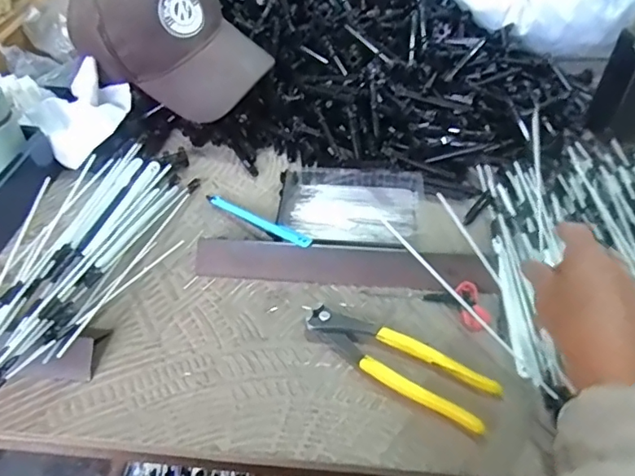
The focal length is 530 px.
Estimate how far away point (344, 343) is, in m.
0.43
